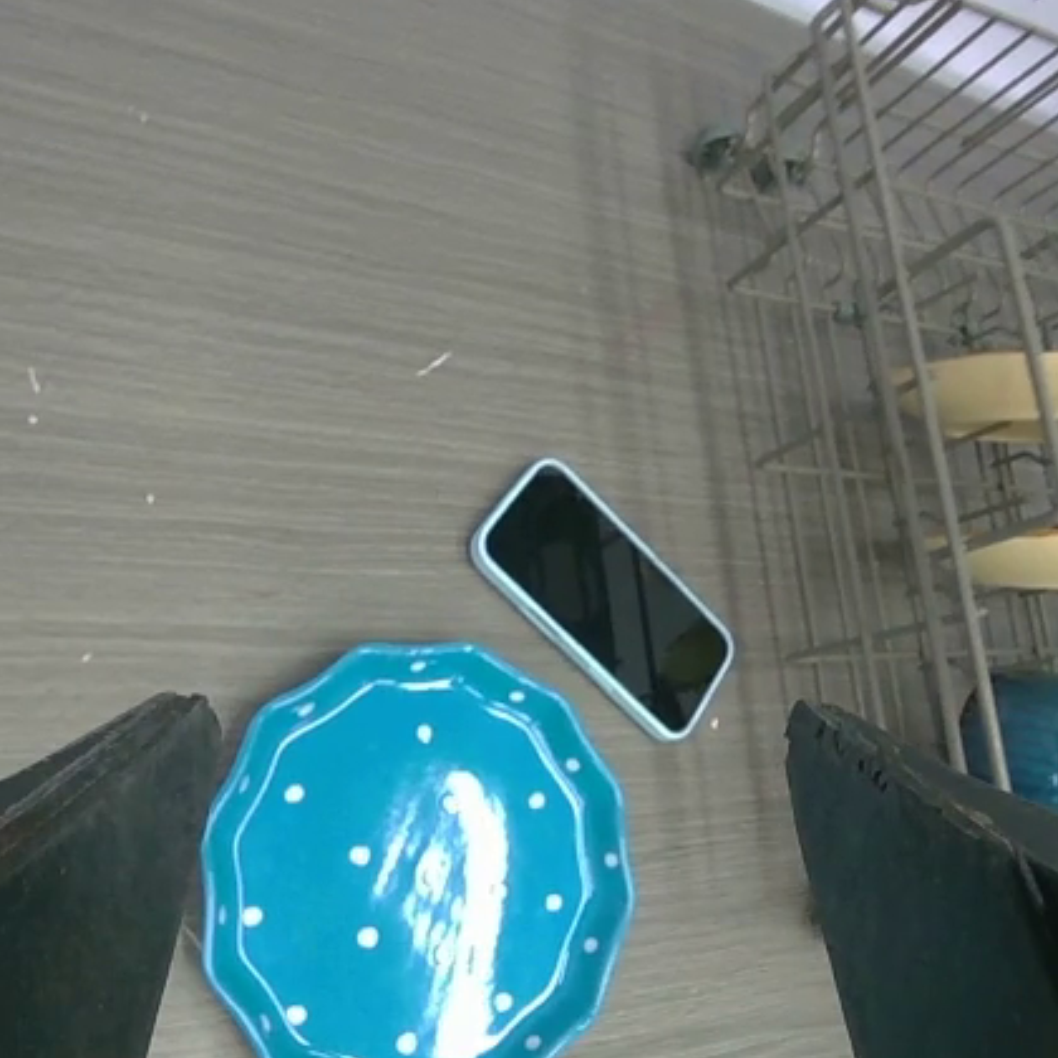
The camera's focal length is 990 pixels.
The phone, length end to end? I need it in mm. Return JSON.
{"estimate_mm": 149}
Which is closer to where the photo was taken from, the plate seen at (x=414, y=857) or the phone? Return JSON.
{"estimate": "plate"}
